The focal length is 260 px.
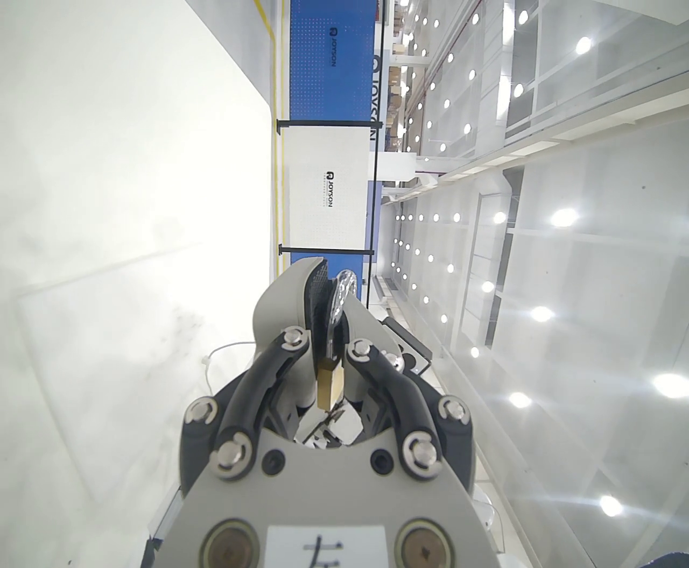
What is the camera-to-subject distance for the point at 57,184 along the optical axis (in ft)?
0.538

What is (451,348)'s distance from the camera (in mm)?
9129

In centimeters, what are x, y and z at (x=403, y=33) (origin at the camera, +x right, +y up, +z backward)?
(243.8, 882.5, -852.4)

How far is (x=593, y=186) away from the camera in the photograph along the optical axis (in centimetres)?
517.4

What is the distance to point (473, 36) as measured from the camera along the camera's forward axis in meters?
7.484

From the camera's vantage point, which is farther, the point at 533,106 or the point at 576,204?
the point at 533,106

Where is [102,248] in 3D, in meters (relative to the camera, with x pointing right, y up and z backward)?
(-0.195, 0.030, -0.207)

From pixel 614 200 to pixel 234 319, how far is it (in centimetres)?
748.5

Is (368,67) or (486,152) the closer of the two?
(368,67)

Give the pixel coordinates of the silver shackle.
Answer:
(342, 295)

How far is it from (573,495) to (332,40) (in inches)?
369.94

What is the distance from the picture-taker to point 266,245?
0.662m

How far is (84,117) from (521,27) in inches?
417.61

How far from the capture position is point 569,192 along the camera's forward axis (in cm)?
572.4

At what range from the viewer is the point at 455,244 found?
9.122 m

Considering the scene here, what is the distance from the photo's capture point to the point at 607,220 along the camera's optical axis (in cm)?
493.1

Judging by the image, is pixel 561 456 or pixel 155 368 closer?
pixel 155 368

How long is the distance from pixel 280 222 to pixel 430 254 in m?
8.568
